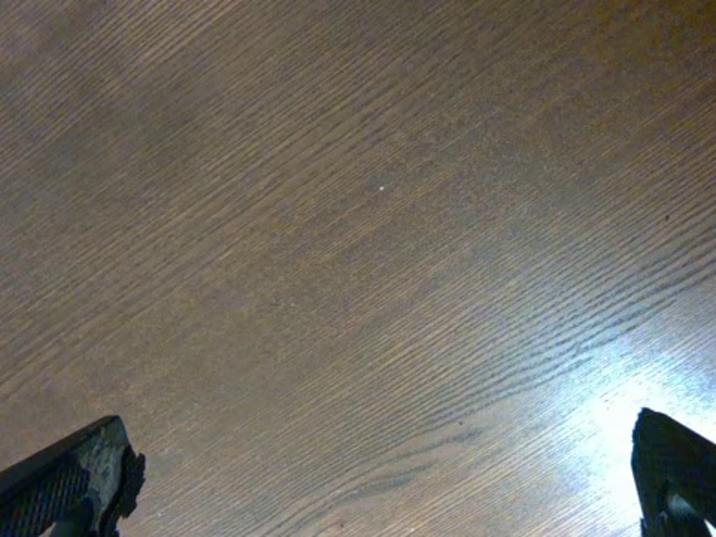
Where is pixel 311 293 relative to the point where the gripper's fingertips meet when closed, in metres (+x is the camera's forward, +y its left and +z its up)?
(0.178, 0.027, 0.021)

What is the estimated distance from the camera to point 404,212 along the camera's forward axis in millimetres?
269

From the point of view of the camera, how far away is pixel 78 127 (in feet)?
0.873

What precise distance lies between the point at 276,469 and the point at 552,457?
0.161 m

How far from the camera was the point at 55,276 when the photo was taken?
273mm

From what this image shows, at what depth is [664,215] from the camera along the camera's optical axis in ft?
0.879

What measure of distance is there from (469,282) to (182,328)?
164 millimetres

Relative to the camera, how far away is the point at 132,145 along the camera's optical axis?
267mm

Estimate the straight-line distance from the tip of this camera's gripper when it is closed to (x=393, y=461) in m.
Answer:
0.203

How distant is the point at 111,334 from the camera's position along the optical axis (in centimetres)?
27.6

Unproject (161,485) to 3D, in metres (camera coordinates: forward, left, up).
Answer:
(0.284, 0.115, -0.127)

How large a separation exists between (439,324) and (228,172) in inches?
5.70

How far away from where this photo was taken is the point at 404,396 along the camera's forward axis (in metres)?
0.278

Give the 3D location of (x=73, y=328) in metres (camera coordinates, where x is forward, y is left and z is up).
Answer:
(0.276, 0.162, -0.034)

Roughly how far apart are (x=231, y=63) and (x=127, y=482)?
230 millimetres

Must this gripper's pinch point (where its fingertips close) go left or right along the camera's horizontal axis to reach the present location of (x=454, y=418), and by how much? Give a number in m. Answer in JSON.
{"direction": "right", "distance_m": 0.055}

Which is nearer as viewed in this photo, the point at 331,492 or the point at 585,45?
the point at 585,45

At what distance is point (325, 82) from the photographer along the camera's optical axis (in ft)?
0.862

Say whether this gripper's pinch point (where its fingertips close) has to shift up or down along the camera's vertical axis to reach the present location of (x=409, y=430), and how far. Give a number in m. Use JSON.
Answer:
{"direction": "down", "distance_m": 0.059}

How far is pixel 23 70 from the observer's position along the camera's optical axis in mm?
263

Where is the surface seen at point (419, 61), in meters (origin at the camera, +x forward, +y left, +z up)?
(0.261, -0.034, 0.112)

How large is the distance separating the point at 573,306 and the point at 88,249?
0.275 metres

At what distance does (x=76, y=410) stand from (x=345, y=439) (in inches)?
6.16
